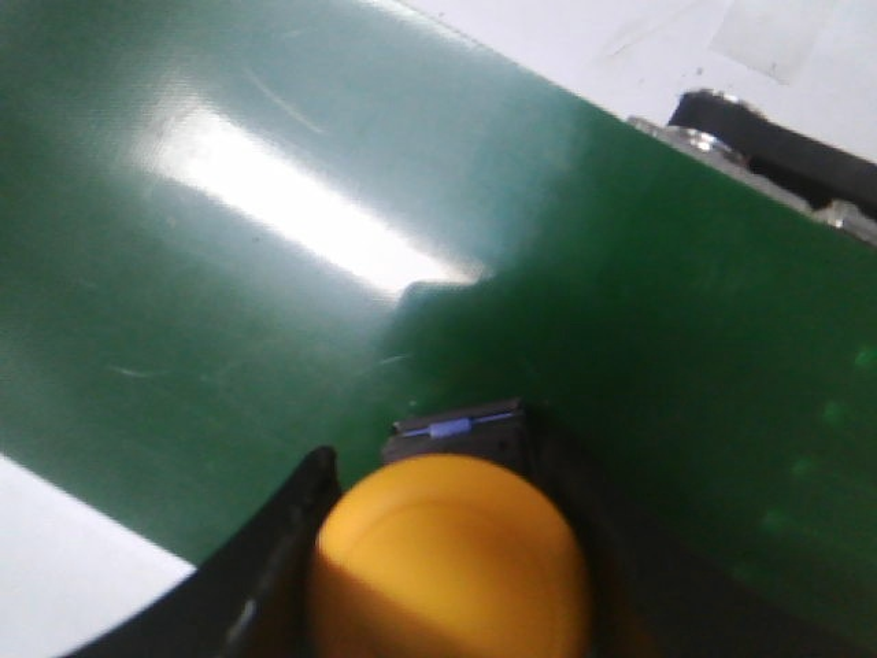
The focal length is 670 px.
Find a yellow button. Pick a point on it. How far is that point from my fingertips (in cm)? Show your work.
Where the fingertips would meet: at (451, 498), depth ~ 11.7 cm
Yellow button: at (450, 562), depth ~ 8.0 cm
Ahead = object depth - fingertip depth = 8.0 - 11.7 = -3.7 cm
Right of the fingertips ~ -0.1 cm
Down from the fingertips ~ -0.3 cm
Total distance = sqrt(ahead**2 + right**2 + down**2) = sqrt((-3.7)**2 + (-0.1)**2 + (-0.3)**2) = 3.7 cm
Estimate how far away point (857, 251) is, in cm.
15.8
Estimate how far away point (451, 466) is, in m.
0.089
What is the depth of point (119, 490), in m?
0.171
